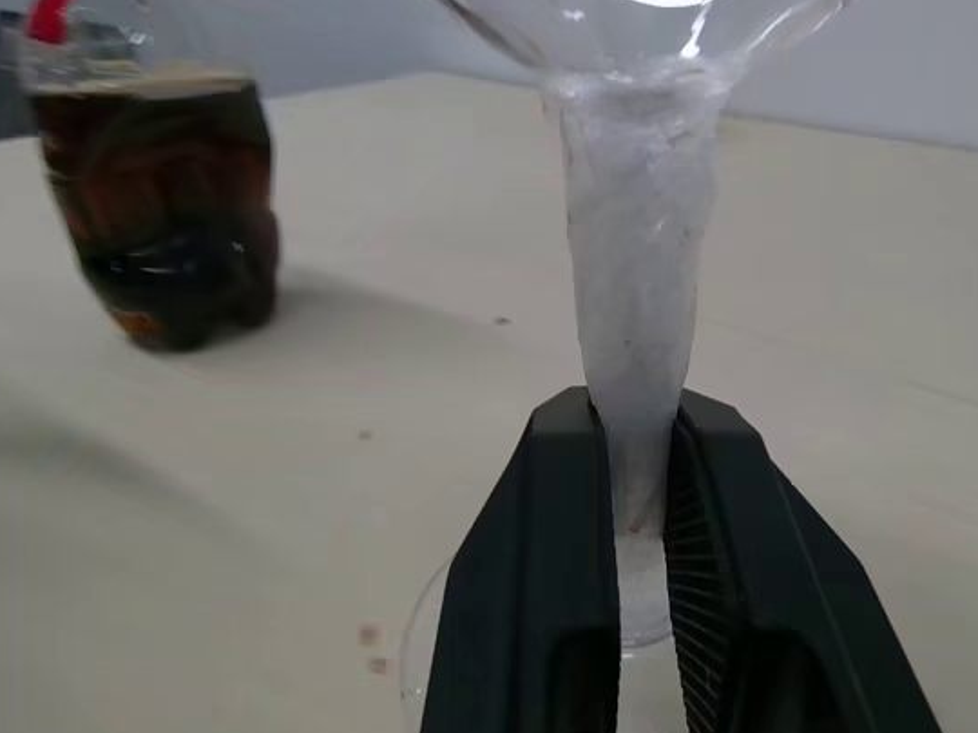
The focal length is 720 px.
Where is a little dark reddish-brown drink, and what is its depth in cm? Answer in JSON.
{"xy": [158, 160], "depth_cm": 23.5}
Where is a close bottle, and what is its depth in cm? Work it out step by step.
Position in the image: (151, 122)
Edges: (42, 151), (257, 93)
Size in the image = √((257 - 42)² + (151 - 93)²) = 223 px
True size ≈ 7.0 cm
Distance = focal length × true size / size in the image = 720 × 7.0 / 223 = 22.6 cm
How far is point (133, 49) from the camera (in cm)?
22.8
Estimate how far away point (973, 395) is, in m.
0.27
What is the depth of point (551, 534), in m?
0.06
